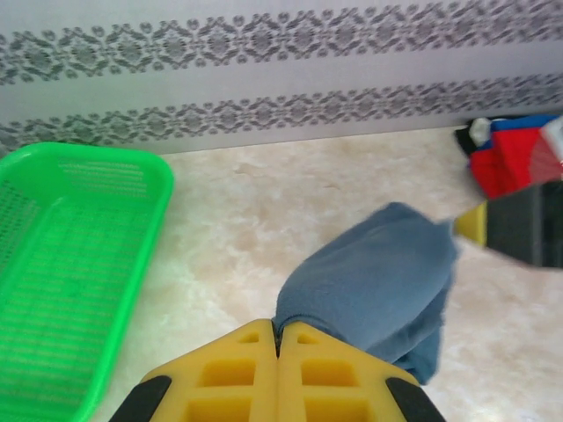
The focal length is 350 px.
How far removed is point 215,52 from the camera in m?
0.484

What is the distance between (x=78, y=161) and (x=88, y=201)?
76mm

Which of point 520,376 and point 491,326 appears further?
point 491,326

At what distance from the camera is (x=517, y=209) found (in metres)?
0.240

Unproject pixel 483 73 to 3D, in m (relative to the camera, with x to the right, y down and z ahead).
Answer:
(0.351, -0.237, 0.578)

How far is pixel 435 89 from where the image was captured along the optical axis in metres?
0.593

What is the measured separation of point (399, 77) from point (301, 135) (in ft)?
0.627

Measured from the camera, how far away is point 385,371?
6.6 centimetres

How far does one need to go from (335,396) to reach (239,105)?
1.814 ft

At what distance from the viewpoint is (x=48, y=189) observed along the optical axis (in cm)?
54.7

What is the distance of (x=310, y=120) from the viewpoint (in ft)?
2.019

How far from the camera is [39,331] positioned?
1.495 ft

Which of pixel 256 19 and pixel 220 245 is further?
pixel 220 245

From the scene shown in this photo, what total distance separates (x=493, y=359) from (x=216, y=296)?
376 mm

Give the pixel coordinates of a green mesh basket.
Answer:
[80, 255]

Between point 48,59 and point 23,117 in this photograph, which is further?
point 23,117

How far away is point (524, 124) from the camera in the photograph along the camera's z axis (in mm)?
558

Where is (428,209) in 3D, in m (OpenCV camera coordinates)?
(0.253, -0.007, 0.569)
